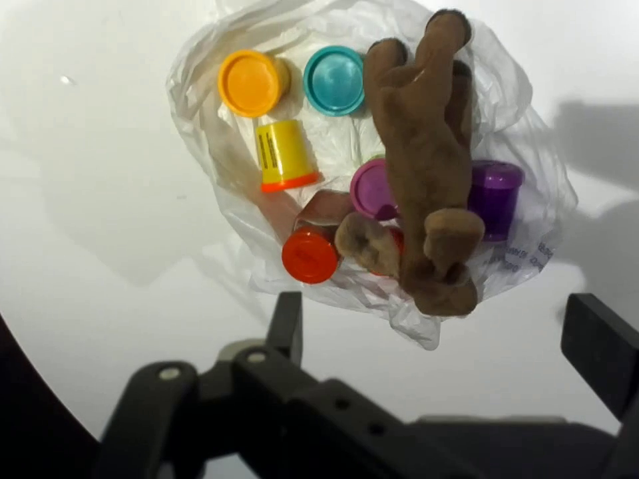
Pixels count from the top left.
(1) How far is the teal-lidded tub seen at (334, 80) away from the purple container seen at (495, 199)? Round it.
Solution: 16 cm
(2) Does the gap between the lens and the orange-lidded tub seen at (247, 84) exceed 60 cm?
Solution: No
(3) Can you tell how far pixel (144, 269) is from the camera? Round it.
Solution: 56 cm
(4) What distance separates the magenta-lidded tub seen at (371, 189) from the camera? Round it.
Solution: 40 cm
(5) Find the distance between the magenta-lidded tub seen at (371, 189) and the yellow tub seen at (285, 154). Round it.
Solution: 8 cm
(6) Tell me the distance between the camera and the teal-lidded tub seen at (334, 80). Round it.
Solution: 37 cm
